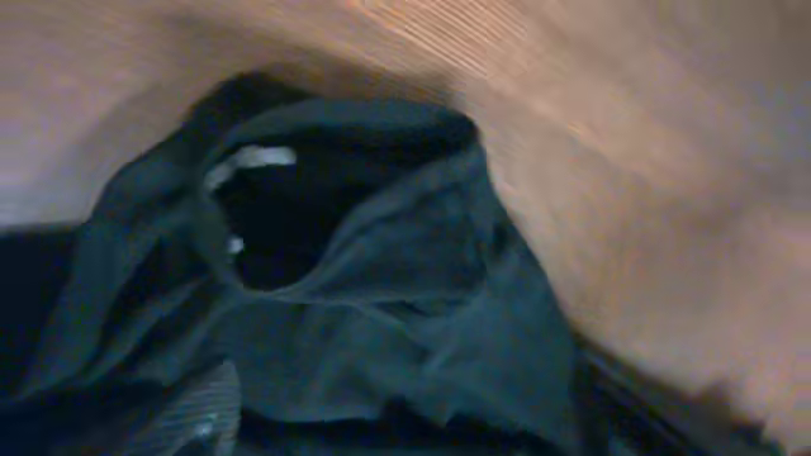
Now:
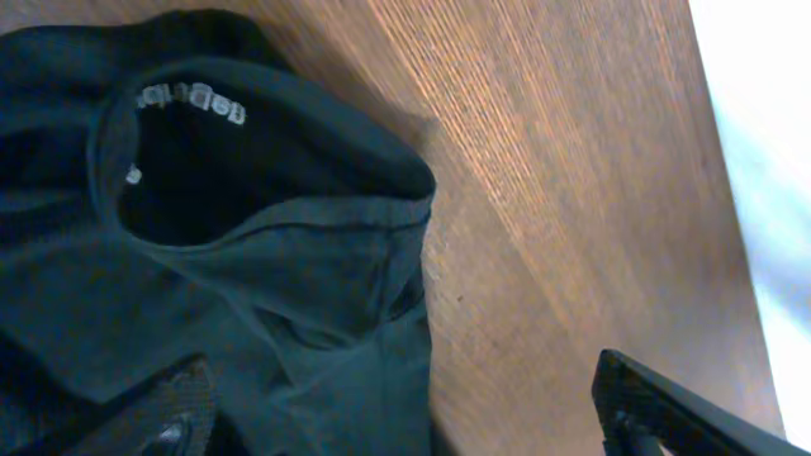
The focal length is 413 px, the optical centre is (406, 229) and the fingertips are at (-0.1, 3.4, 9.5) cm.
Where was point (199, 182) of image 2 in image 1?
[285, 225]
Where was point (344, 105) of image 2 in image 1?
[364, 101]
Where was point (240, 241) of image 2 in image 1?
[339, 255]
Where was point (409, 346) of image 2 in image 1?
[524, 278]
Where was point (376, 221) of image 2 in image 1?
[439, 184]
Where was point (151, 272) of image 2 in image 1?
[287, 313]
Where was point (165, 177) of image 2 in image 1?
[261, 234]
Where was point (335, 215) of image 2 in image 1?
[402, 197]
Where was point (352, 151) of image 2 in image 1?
[391, 136]
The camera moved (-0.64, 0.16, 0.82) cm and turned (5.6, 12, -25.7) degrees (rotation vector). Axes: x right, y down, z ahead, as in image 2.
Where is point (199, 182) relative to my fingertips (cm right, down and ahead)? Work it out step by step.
Same point in image 1: (285, 225)
Lens distortion: small
Corrected for the turn = (285, 225) rotated by (-5.6, -12, 25.7) degrees = (193, 189)
Shift in y = 189 - 182 = 7 px, too small to triangulate
Depth ≈ 15.8 cm
Right of the camera = (x - centre x) * depth / focal length = (199 - 406) * 15.8 / 413 = -7.9 cm
Down from the camera = (y - centre y) * depth / focal length = (182 - 229) * 15.8 / 413 = -1.8 cm
Offset = (right, down, depth) - fingertips = (-7.9, -1.8, 15.8) - (-0.1, 3.4, 9.5) = (-7.8, -5.2, 6.3) cm
Between the fingers? no
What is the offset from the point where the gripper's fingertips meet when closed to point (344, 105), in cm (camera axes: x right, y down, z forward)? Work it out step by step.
Same point in image 1: (364, 101)
Lens distortion: small, but there's too little parallax to triangulate reliably
Depth ≈ 16.9 cm
Right of the camera = (x - centre x) * depth / focal length = (344 - 406) * 16.9 / 413 = -2.5 cm
Down from the camera = (y - centre y) * depth / focal length = (105 - 229) * 16.9 / 413 = -5.1 cm
Offset = (right, down, depth) - fingertips = (-2.5, -5.1, 16.9) - (-0.1, 3.4, 9.5) = (-2.4, -8.5, 7.4) cm
Between the fingers? no
